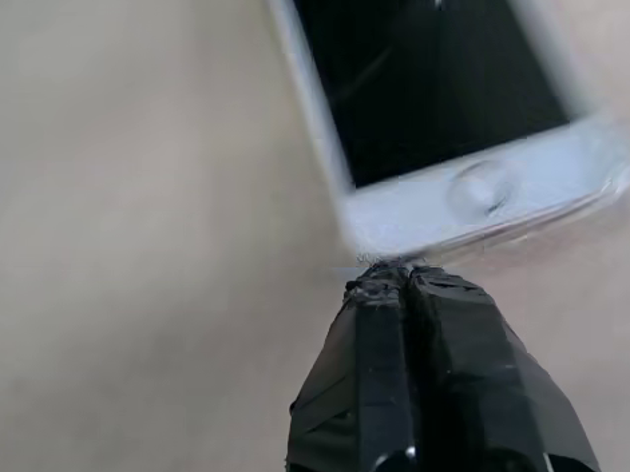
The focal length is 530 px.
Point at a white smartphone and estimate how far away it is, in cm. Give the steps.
Location: (443, 153)
Edges: (302, 103), (551, 24)
Apparent span = √((551 - 302)² + (103 - 24)²) = 261 px
True span ≈ 5.8 cm
Depth = focal length × true span / apparent span = 530 × 5.8 / 261 = 11.8 cm
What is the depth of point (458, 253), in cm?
10.8
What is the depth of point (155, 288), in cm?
11.4
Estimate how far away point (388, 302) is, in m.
0.082
